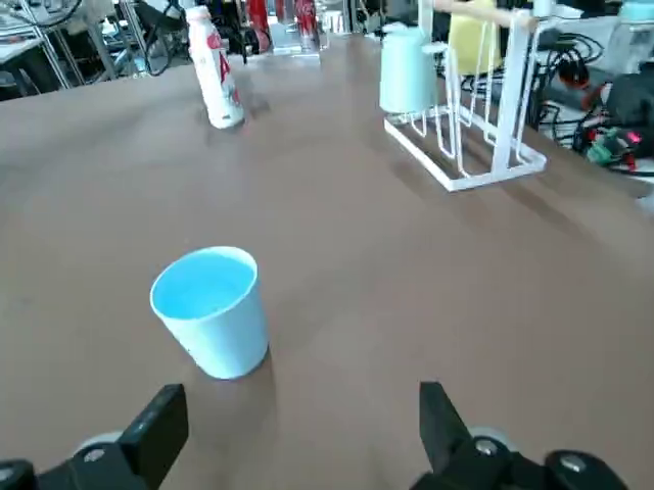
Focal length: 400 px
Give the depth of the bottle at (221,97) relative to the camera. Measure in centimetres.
71
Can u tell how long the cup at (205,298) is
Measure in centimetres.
10
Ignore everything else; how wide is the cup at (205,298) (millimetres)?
68
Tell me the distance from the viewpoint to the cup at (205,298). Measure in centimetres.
33
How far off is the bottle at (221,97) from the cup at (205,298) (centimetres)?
50
